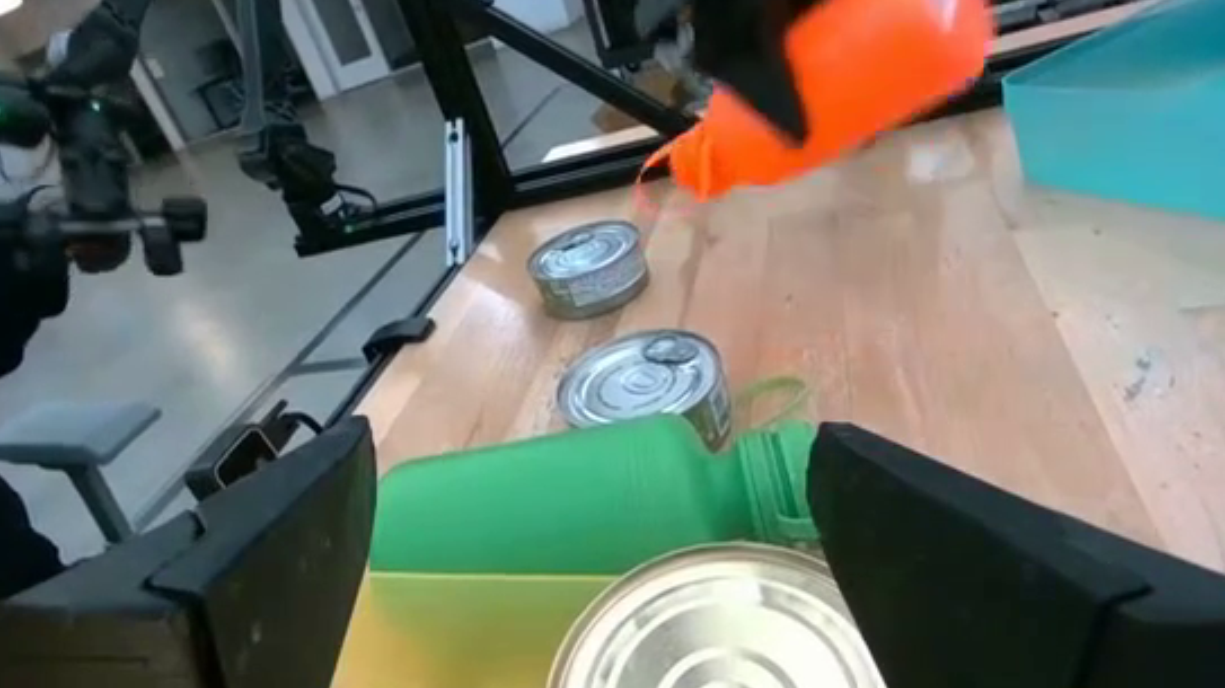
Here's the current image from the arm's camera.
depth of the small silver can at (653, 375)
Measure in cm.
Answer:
37.1
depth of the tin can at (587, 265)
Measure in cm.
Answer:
50.3
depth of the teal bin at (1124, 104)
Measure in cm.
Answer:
38.0
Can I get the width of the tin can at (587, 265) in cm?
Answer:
7.6
